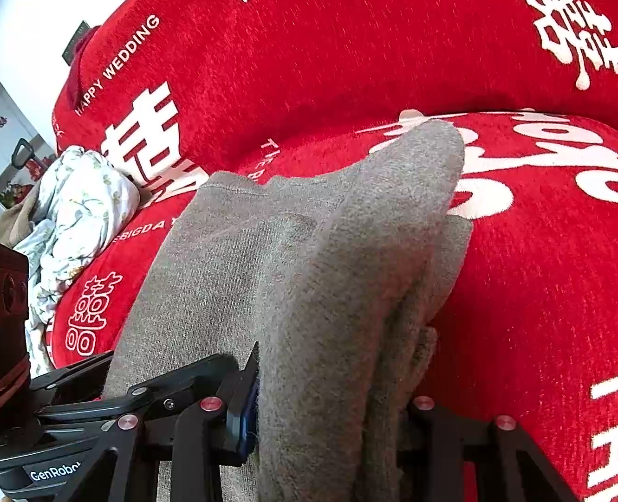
* **the cover at <554, 286> depth value (cm):** 12.7
* **pixel <300, 198> range from camera (cm):** 19.9
* **depth reading for pixel <96, 363> (cm):** 13.5
* **depth at pixel <246, 186> (cm):** 23.0
* **closest to lens, pixel <350, 467> or pixel <269, 52>:** pixel <350, 467>
* **pixel <152, 178> z-depth (cm):** 62.1
